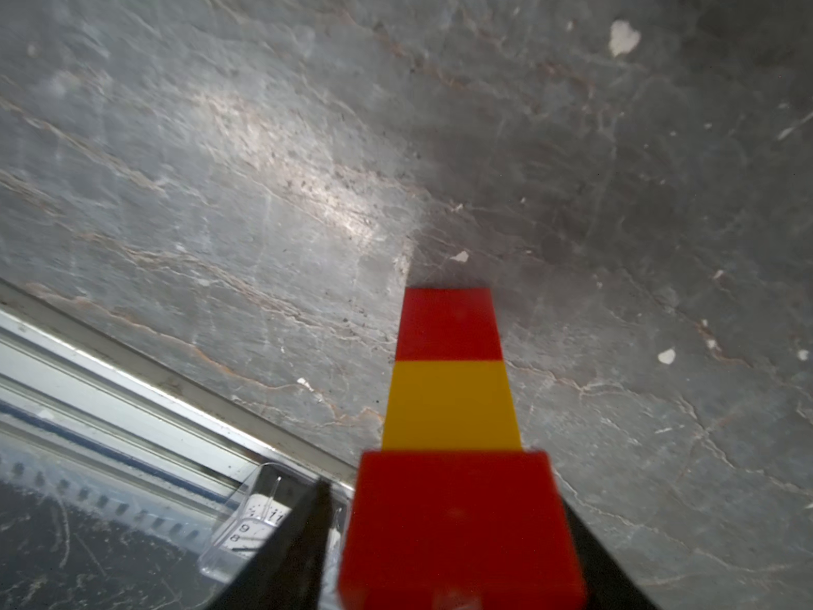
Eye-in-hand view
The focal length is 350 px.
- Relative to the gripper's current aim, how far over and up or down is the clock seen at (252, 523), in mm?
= left: 97, down: 89
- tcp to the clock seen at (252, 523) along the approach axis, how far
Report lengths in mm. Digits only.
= 51
